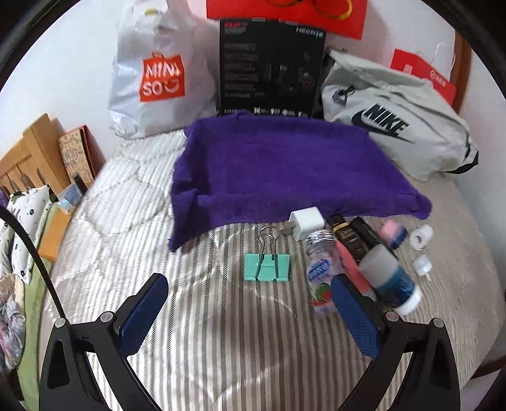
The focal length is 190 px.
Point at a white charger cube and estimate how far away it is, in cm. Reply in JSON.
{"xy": [307, 222], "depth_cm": 19.6}
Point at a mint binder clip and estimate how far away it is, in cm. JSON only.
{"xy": [266, 266], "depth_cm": 18.2}
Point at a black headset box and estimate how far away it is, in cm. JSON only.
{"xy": [272, 70], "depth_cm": 30.6}
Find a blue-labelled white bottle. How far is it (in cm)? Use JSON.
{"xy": [390, 279], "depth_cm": 14.0}
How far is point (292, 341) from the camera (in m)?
0.146
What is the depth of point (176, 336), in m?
0.146
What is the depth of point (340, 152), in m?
0.319
